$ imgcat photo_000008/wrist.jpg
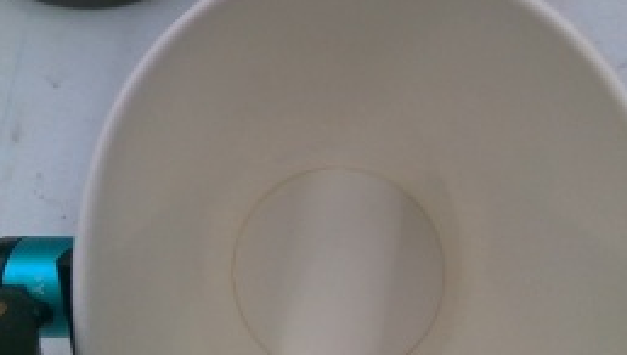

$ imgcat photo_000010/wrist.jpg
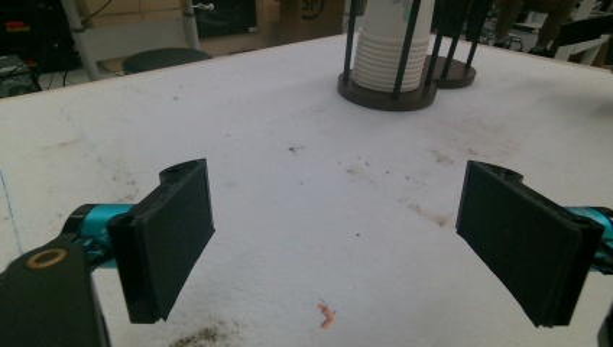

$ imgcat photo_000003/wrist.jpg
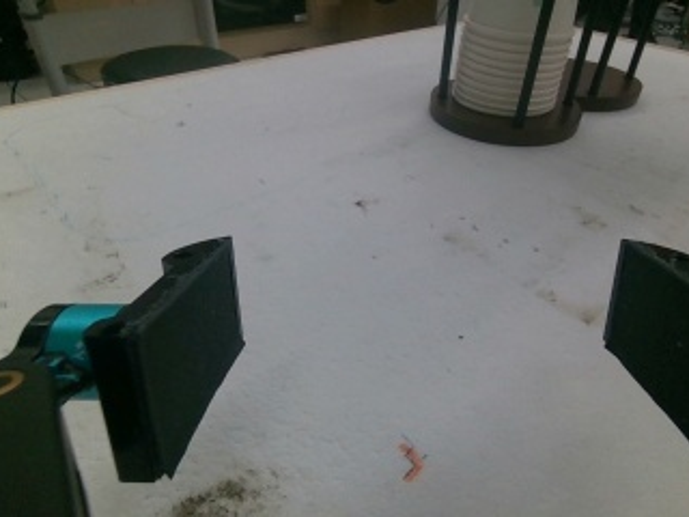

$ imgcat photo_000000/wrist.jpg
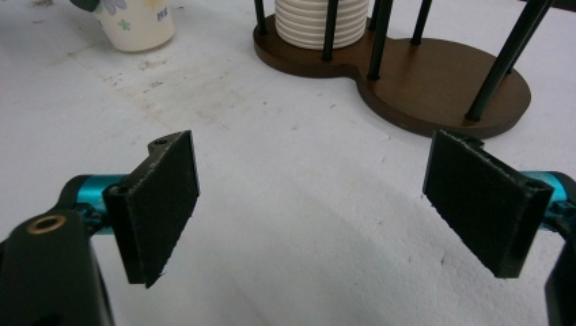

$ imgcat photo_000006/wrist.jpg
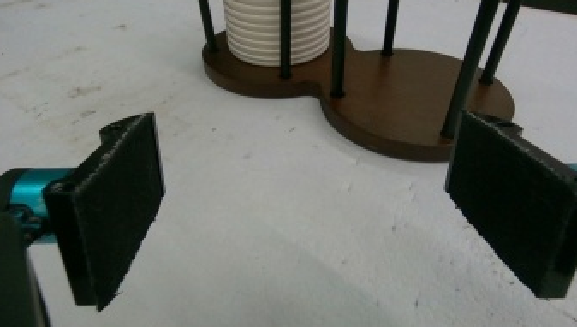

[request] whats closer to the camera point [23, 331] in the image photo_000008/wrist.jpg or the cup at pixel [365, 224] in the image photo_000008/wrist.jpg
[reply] Point [23, 331] in the image photo_000008/wrist.jpg.
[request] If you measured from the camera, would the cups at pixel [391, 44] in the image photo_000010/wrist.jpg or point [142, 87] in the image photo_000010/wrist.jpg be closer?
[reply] The cups at pixel [391, 44] in the image photo_000010/wrist.jpg.
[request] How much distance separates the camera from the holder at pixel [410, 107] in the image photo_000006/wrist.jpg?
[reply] Approximately 20.3cm.
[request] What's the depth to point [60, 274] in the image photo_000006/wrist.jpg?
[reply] Approximately 14.1cm.
